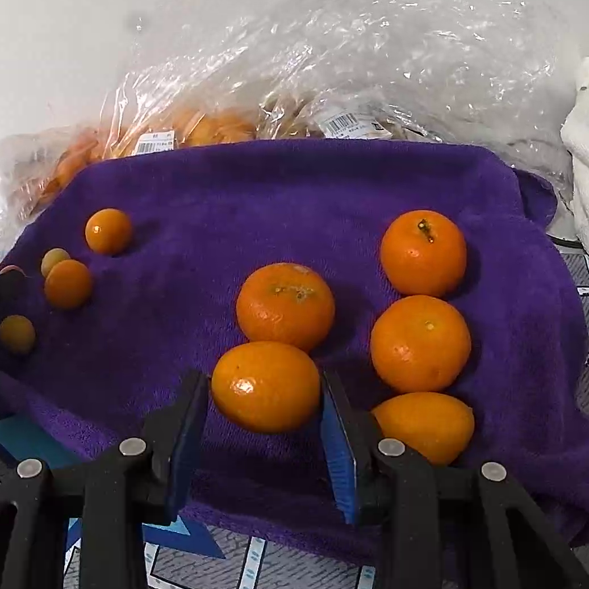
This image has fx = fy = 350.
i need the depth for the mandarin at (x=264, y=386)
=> Roughly 4.0 in
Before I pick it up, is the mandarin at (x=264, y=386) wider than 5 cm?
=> No
